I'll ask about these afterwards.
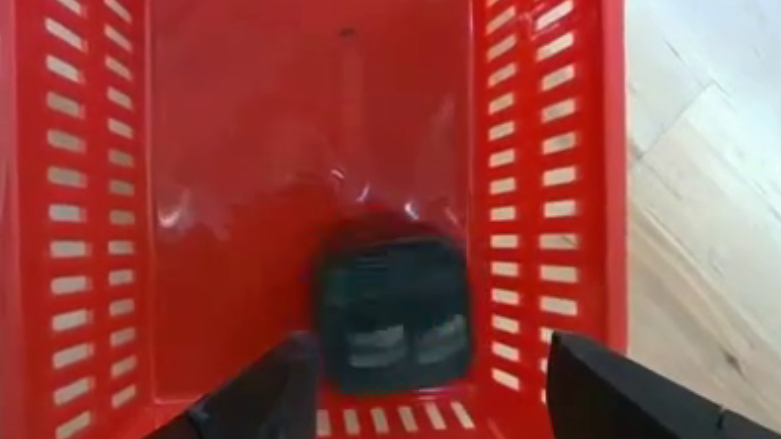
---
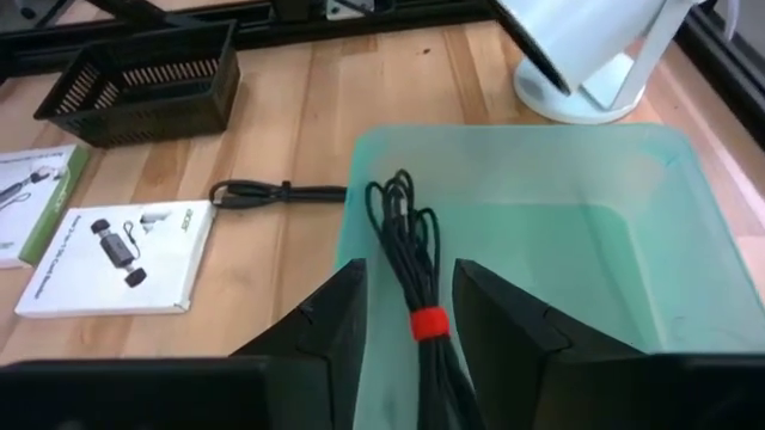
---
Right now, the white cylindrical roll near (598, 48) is 227 mm from the gripper tips.
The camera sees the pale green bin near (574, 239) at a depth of 256 mm.
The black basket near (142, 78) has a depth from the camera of 401 mm.
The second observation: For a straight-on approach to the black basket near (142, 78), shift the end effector 259 mm left and 46 mm up.
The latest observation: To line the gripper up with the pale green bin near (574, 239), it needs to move 117 mm right.
